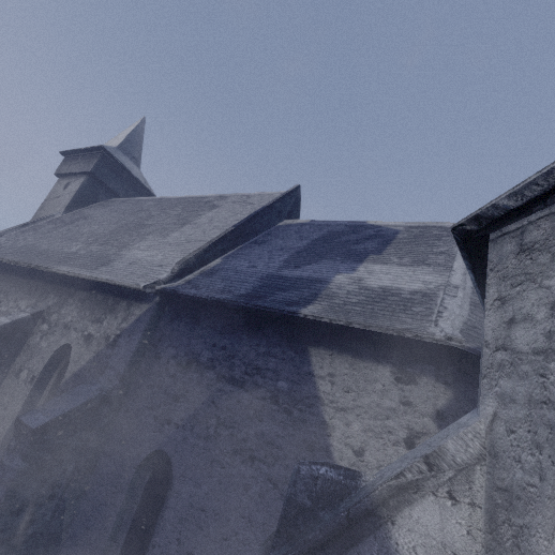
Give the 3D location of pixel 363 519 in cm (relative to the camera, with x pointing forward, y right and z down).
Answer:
(217, 52, 147)

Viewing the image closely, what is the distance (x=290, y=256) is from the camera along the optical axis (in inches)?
361

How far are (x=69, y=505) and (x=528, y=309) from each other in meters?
8.42

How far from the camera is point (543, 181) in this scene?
2337mm

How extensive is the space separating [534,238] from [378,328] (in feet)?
9.92

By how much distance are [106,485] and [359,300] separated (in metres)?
6.20

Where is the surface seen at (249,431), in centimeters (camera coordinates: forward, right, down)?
(608, -51, 269)

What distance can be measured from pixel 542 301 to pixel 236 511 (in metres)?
5.48

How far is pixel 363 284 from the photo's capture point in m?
7.14

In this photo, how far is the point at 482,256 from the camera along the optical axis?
315 centimetres

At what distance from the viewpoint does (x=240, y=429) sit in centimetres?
616

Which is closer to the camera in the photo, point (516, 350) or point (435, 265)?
point (516, 350)

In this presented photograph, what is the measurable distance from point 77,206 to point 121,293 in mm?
12853

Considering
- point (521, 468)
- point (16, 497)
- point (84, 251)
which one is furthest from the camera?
point (84, 251)

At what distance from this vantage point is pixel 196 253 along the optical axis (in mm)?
8989

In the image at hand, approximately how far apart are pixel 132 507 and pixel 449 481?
6.67 meters

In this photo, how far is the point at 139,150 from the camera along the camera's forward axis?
73.2 feet

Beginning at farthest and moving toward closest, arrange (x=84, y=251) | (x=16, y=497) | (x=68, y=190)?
(x=68, y=190)
(x=84, y=251)
(x=16, y=497)

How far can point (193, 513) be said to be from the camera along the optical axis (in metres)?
5.86

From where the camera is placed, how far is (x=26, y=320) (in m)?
9.48

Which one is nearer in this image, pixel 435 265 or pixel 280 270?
pixel 435 265

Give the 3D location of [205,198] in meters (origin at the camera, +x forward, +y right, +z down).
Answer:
(15.24, -3.29, -3.57)

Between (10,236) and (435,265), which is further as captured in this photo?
(10,236)
